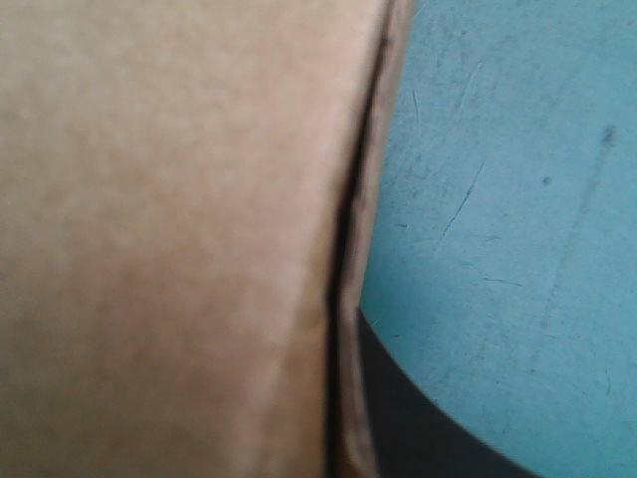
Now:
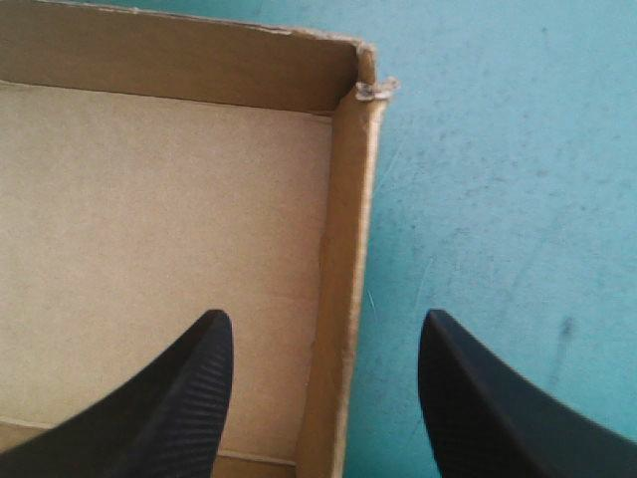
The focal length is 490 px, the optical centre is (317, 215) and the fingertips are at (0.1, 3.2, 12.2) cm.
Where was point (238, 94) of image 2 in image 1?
out of view
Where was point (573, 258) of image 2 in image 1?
[618, 69]
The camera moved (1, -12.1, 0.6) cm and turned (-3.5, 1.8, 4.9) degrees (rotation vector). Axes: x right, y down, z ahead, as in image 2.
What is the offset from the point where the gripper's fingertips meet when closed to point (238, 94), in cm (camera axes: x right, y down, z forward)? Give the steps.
In image 1: out of view, so can't triangulate
Depth by eye ≈ 22.3 cm
Right of the camera = (x − centre x) × depth / focal length = (238 − 317) × 22.3 / 490 = -3.6 cm
Down from the camera = (y − centre y) × depth / focal length = (94 − 215) × 22.3 / 490 = -5.5 cm
Offset = (right, down, depth) − fingertips = (-3.6, -5.5, 22.3) − (0.1, 3.2, 12.2) = (-3.7, -8.7, 10.1) cm
Would the fingertips close on that exact spot? no
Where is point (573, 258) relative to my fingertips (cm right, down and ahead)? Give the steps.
In image 1: (618, 69)
Lens distortion: small
Without the rotation = (618, 69) rotated by (3.5, -1.8, -4.9) degrees = (589, 14)
Disparity in y = 14 − 258 = -244 px
Pixels from centre = 14 − 215 = -201 px
Depth = (focal length × move down − pixels from centre × move ahead) / disparity = (490 × (-12.1) − (-201) × 0.6) / (-244) = (-5929 − (-120.6)) / (-244) = -5808.4 / (-244) = 23.8 cm
Right of the camera ≈ 12.3 cm
Down from the camera ≈ 2.0 cm
Offset = (right, down, depth) − fingertips = (12.3, 2.0, 23.8) − (0.1, 3.2, 12.2) = (12.2, -1.2, 11.6) cm
Would the fingertips close on that exact spot? no
